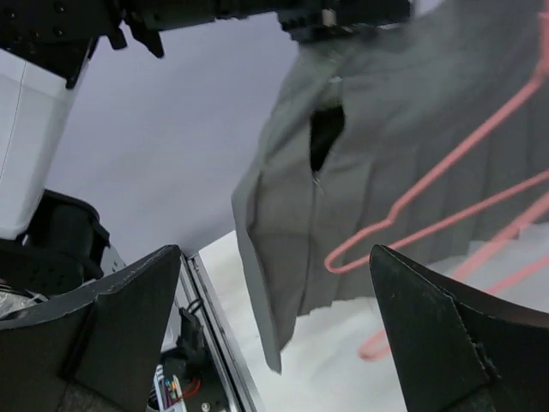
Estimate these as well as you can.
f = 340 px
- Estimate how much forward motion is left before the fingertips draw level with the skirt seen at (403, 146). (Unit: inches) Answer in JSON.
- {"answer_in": 6.5}
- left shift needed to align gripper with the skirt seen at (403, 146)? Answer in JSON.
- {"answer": false}
